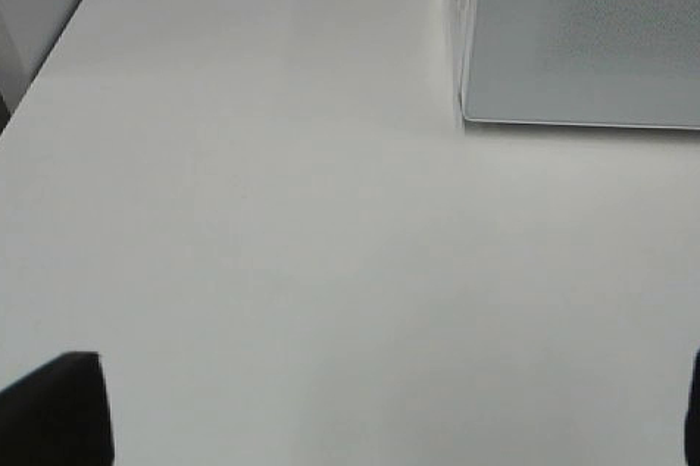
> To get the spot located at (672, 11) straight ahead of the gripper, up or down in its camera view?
up
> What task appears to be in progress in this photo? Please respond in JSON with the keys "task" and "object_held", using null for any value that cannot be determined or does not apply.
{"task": null, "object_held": null}
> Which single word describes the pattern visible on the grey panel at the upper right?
Dotted
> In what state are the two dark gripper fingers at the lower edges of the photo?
Open, spread apart
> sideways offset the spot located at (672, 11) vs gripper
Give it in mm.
right: 174 mm
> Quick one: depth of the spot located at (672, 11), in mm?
457 mm
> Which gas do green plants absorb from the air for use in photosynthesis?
Green plants absorb carbon dioxide for photosynthesis.
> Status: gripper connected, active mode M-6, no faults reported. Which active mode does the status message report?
The reported active mode is M-6.
